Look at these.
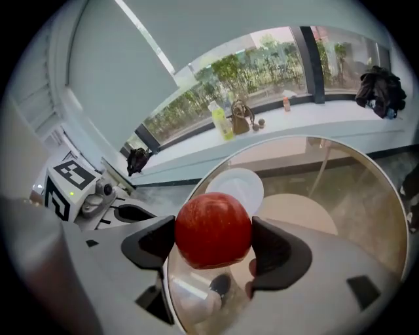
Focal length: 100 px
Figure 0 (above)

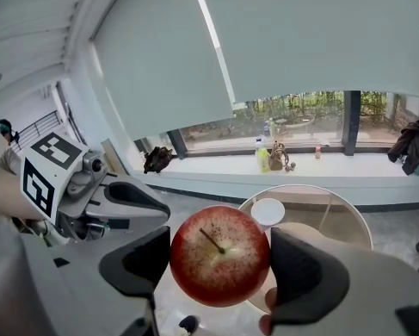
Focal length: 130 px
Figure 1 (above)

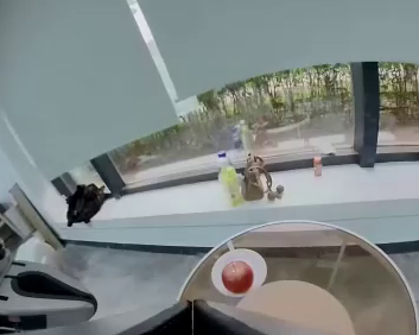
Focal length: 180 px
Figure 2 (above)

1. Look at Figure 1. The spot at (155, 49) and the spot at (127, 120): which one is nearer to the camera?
the spot at (155, 49)
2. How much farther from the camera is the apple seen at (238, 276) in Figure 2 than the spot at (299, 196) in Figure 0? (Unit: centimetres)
13.0 centimeters
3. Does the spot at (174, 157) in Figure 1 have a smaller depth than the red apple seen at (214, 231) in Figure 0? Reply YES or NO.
NO
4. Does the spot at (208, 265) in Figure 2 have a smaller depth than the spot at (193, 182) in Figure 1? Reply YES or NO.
YES
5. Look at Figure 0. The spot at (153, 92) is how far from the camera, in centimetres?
58.2 centimeters
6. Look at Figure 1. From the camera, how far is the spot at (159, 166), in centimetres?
155.0 centimeters
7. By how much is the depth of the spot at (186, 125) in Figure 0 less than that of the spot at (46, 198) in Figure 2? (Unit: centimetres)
52.9 centimeters
